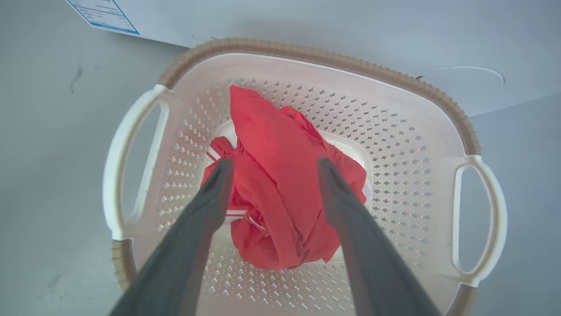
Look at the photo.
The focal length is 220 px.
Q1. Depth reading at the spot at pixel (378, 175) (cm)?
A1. 32.5 cm

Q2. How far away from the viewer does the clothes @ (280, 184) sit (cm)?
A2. 19.1 cm

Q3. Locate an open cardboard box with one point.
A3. Open cardboard box not visible

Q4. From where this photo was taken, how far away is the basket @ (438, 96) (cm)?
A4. 21.0 cm

